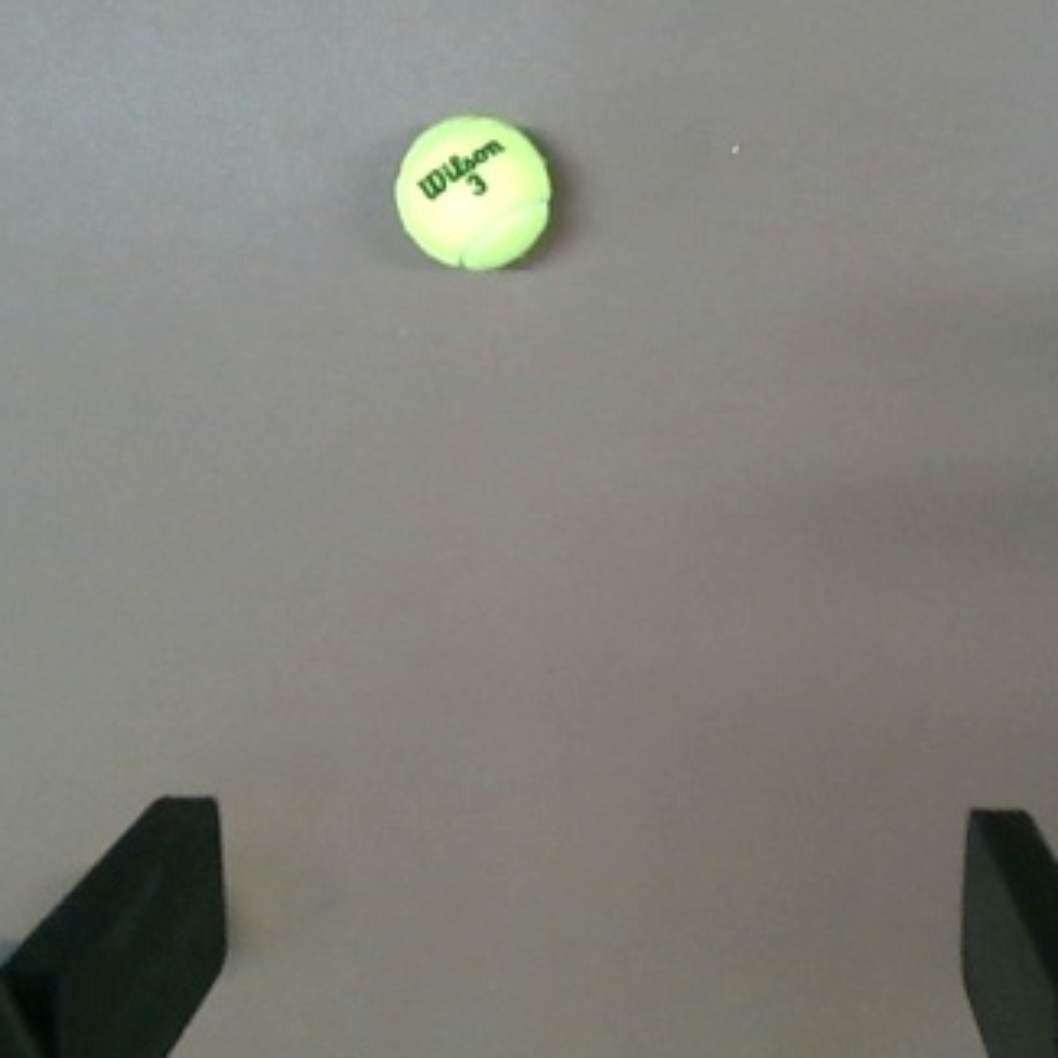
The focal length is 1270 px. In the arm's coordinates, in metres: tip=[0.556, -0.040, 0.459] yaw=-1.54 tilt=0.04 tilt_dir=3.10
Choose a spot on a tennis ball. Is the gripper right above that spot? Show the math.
Tennis ball: at (473, 183)
Going straight down, the gripper lands at: (657, 405)
Gap right in the image ~ -0.076 m
Gap up in the image ~ 0.107 m
Image right, in the arm's axes = (cos(yaw), sin(yaw)) = (cos(-1.54), sin(-1.54)) = (0.031, -1.000)
Image up, in the arm's axes = (-sin(yaw), cos(yaw)) = (1.000, 0.031)
Move = gap right * image right + gap up * image up = -0.076 * (0.031, -1.000) + 0.107 * (1.000, 0.031) = (0.105, 0.079) m
Target = tip + move = (0.556, -0.040) + (0.105, 0.079) = (0.661, 0.039) m
Distance to move = sqrt(0.105**2 + 0.079**2) = 0.131 m
Lined up (within 0.02 m)? 0.131 >= 0.02, so no
